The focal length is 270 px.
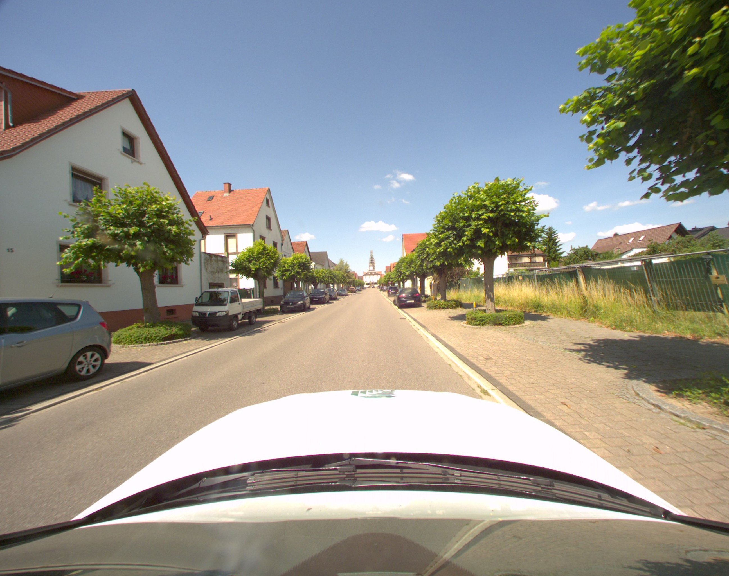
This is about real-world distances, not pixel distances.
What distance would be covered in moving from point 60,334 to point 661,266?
1387cm

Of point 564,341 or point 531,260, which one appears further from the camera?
point 531,260

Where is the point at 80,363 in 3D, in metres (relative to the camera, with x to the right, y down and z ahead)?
(-5.46, 1.44, 5.15)

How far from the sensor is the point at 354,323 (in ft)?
38.6

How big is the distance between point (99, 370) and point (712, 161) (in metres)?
9.61

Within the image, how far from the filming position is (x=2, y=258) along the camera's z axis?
788 centimetres

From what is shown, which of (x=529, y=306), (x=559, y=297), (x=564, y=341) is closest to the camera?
(x=564, y=341)

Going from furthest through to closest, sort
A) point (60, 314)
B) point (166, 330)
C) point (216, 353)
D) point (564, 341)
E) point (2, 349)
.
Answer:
point (166, 330), point (216, 353), point (564, 341), point (60, 314), point (2, 349)

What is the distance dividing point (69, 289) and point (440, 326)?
13227mm

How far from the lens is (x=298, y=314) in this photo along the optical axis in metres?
17.6

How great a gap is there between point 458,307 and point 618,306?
8.17 m

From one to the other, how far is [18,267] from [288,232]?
1073 inches

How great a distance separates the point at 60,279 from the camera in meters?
9.28

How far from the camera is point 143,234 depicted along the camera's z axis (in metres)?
8.02

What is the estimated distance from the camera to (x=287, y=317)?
53.2 ft

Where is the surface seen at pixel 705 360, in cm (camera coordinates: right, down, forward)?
(550, 120, 446)

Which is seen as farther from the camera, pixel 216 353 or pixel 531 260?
pixel 531 260

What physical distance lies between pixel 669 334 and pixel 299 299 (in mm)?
17780

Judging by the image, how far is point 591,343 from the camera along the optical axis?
6.18 metres

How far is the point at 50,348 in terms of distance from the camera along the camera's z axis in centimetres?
463

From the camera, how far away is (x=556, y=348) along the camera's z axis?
235 inches

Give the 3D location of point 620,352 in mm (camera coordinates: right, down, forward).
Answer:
(4883, 1273, 5299)

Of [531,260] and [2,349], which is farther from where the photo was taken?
[531,260]
